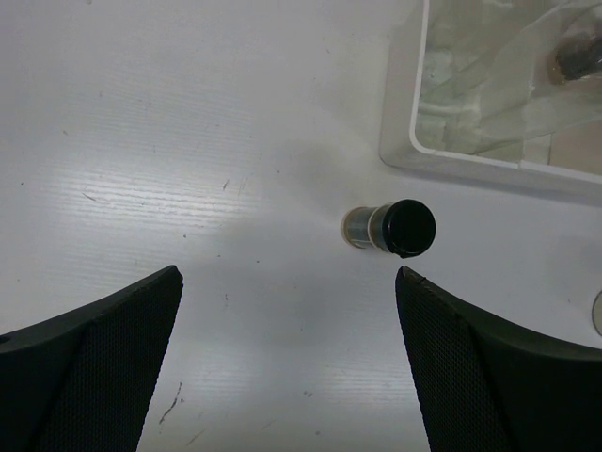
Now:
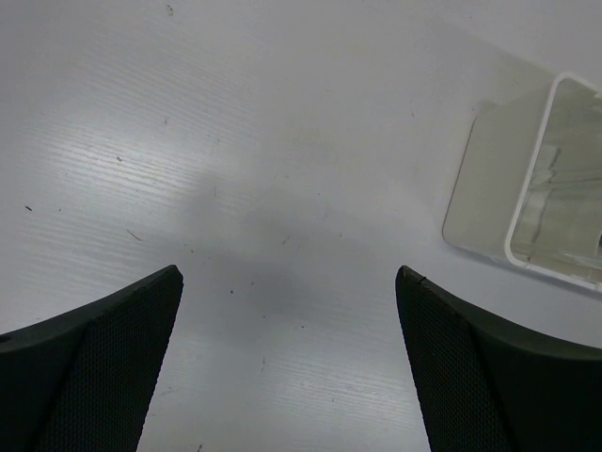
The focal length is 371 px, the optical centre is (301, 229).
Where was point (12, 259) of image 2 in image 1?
out of view
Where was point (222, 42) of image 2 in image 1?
[137, 19]
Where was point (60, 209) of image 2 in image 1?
[22, 184]
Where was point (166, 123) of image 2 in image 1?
[100, 97]
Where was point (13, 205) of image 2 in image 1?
out of view
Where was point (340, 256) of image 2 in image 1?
[281, 191]
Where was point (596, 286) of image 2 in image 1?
[520, 164]
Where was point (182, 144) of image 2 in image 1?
[118, 112]
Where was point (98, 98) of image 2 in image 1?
[38, 85]
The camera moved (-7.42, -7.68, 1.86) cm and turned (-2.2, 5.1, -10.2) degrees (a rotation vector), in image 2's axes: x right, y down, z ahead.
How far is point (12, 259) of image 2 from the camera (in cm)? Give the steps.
Match in image 1: out of view, so can't triangulate
Estimated depth ≈ 25.6 cm
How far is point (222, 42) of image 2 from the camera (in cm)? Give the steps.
Match in image 1: (137, 19)
Lens distortion: small
With the camera's turn undone = (137, 19) rotated by (2.2, -5.1, 10.2) degrees = (136, -40)
Shift in x = 136 − 222 = -86 px
Pixels from centre = 136 − 301 = -165 px
Depth = (focal length × move right − pixels from centre × move ahead) ÷ shift = (371 × (-7.42) − (-165) × 1.86) ÷ (-86) = (-2752.82 − (-306.9)) ÷ (-86) = -2445.92 ÷ (-86) = 28.4 cm
